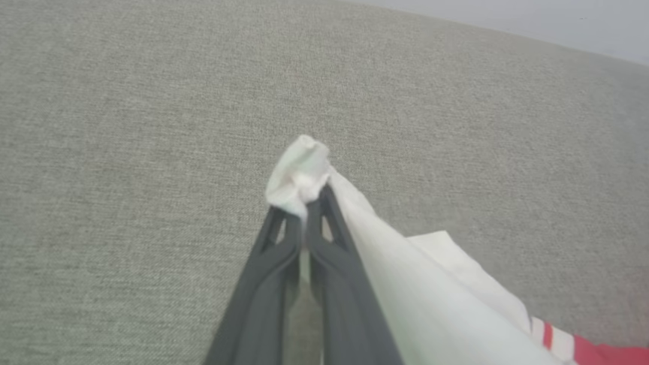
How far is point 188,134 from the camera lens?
190 millimetres

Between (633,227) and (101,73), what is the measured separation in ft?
1.054

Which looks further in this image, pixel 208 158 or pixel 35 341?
pixel 208 158

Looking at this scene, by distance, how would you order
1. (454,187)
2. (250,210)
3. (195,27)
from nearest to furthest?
1. (250,210)
2. (454,187)
3. (195,27)

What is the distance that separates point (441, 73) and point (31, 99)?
0.849 ft

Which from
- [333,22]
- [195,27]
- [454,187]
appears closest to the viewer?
[454,187]

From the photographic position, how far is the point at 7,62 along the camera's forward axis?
7.81 inches

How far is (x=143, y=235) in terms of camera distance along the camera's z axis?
153 mm

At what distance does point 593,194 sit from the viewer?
0.223 m

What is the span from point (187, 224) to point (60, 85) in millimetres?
114

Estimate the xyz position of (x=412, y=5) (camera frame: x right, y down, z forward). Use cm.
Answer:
(12.5, -25.4, 51.9)

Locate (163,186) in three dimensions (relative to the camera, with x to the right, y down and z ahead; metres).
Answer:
(-0.073, 0.002, 0.168)

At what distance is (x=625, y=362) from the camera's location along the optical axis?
0.535 ft

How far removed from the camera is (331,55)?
0.262 meters

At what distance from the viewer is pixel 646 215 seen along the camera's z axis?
223 mm

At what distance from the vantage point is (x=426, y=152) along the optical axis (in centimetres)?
21.6

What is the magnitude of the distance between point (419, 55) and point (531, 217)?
6.01 inches

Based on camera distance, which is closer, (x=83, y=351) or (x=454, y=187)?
(x=83, y=351)

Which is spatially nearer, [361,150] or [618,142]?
[361,150]

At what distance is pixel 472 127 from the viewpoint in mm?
240

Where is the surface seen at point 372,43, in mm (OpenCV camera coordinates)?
(37, -109, 285)

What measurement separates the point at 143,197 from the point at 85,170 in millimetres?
30

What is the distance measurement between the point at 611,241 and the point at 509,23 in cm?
45.6
